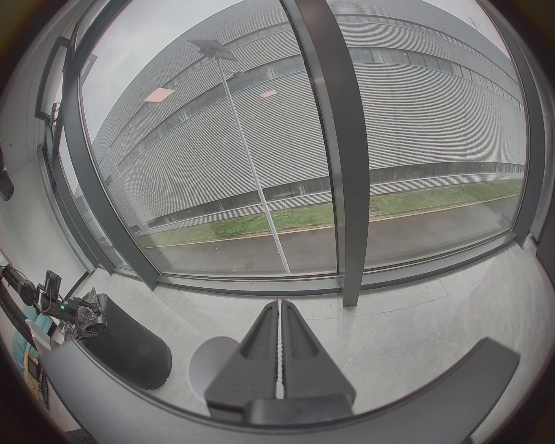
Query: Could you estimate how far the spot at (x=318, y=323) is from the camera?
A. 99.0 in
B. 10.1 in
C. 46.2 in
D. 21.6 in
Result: D. 21.6 in
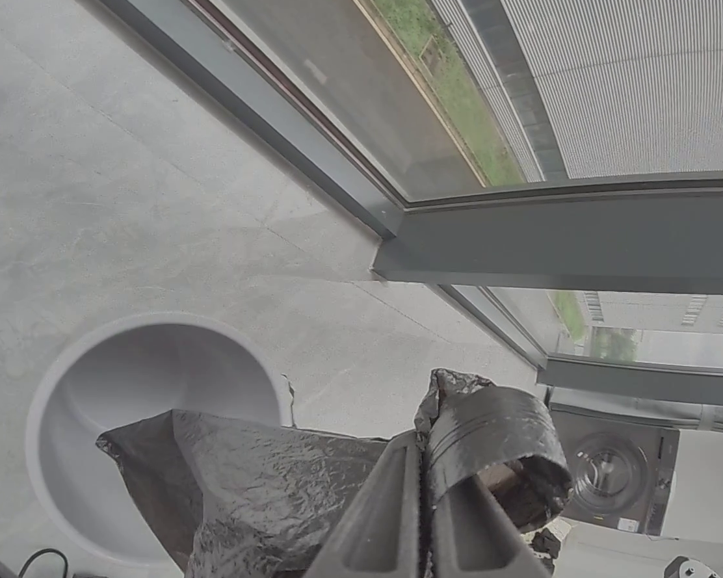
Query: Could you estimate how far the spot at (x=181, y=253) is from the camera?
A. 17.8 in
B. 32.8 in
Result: A. 17.8 in
